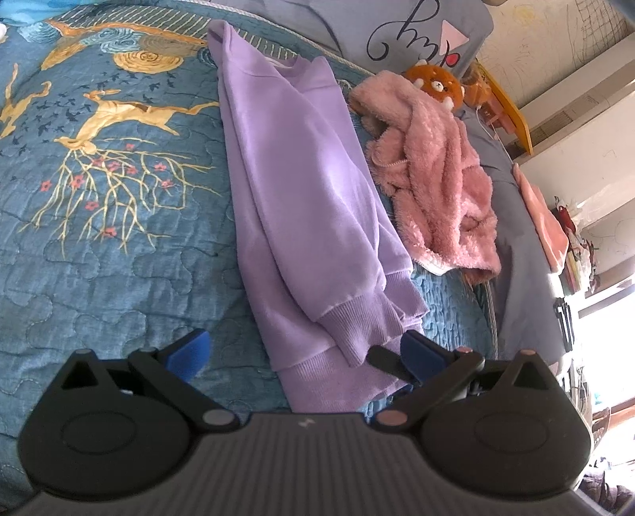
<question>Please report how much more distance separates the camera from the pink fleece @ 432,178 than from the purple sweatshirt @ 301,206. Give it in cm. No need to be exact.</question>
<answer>15</answer>
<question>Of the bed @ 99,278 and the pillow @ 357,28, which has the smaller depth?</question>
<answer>bed</answer>
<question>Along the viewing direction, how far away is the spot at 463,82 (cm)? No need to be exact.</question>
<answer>62</answer>
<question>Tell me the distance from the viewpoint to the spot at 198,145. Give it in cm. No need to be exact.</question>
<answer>26</answer>
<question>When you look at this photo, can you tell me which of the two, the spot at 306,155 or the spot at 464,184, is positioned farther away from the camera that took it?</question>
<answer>spot at 464,184</answer>
